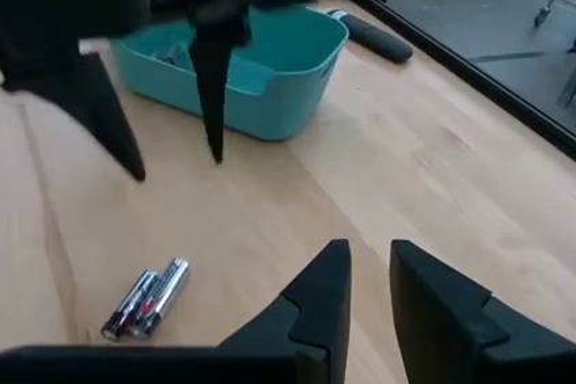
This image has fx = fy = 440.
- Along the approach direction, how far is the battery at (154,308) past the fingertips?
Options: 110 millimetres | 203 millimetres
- 110 millimetres
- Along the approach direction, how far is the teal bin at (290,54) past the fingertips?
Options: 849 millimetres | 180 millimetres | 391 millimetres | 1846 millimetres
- 391 millimetres
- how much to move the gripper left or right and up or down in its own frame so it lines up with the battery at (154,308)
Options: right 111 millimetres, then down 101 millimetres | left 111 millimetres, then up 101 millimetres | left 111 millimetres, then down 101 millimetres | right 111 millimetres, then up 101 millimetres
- left 111 millimetres, then down 101 millimetres
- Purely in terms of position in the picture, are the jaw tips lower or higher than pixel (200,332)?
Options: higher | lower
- higher
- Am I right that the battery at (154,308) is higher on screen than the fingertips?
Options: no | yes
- no
